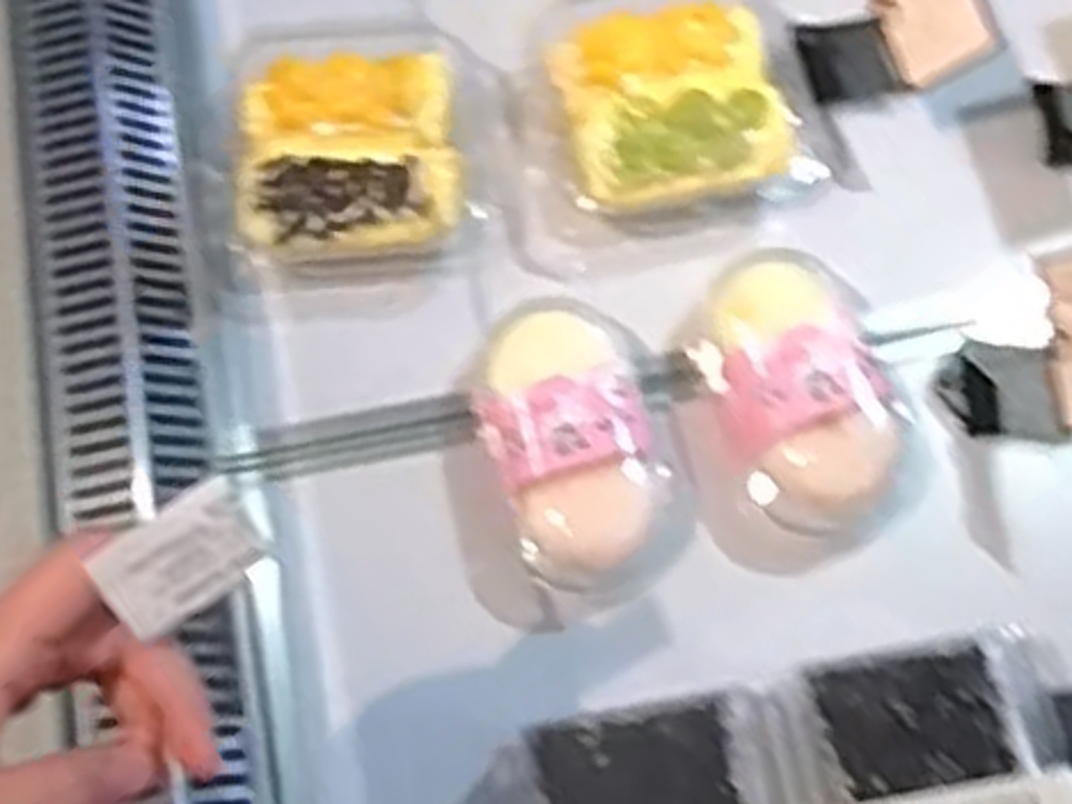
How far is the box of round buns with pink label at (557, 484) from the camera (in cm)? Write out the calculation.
Edges: (557, 299), (557, 628)
True size ≈ 16.6 cm
Size in the image = 628 - 299 = 329 px
Focal length ≈ 1480 px
Depth = focal length * true size / size in the image = 1480 * 16.6 / 329 = 74.7 cm
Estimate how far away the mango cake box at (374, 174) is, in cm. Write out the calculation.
Edges: (207, 157), (503, 157)
True size ≈ 16.4 cm
Size in the image = 503 - 207 = 296 px
Depth = focal length * true size / size in the image = 1480 * 16.4 / 296 = 82.0 cm
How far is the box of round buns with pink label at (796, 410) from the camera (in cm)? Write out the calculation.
Edges: (727, 265), (845, 552)
True size ≈ 15.5 cm
Size in the image = sqrt((845 - 727)^2 + (552 - 265)^2) = 310 px
Depth = focal length * true size / size in the image = 1480 * 15.5 / 310 = 74.0 cm
